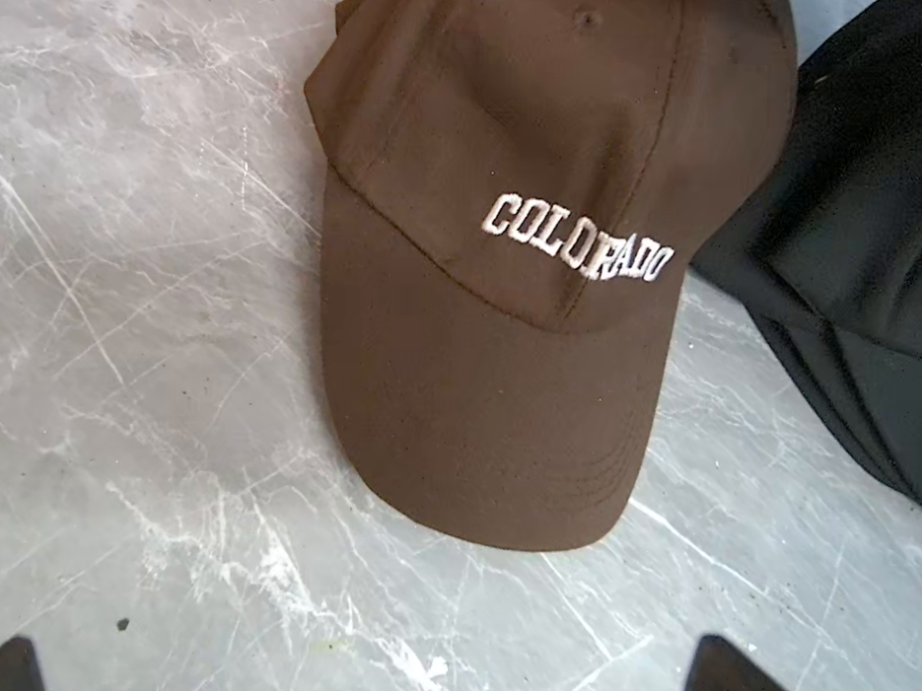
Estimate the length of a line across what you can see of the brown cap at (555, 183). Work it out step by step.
Actual size: about 16.9 cm
Opposite edges: (309, 76), (697, 246)
Size in pixels = sqrt((697 - 309)^2 + (246 - 76)^2) = 424 px
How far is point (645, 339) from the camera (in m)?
0.28
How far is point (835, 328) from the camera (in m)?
0.30
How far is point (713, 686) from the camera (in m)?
0.09
